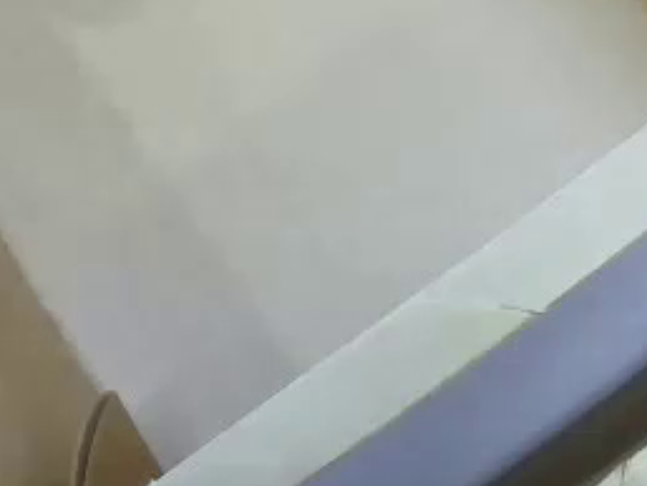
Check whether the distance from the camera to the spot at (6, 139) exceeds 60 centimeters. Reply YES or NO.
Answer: NO
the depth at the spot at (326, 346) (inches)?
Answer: 9.5 inches
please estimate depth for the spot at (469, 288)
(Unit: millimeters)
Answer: 147 millimeters
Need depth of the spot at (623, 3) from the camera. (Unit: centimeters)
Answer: 24.4 centimeters
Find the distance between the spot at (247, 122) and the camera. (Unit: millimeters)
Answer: 252 millimeters
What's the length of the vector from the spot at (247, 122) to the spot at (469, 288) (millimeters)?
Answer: 121 millimeters
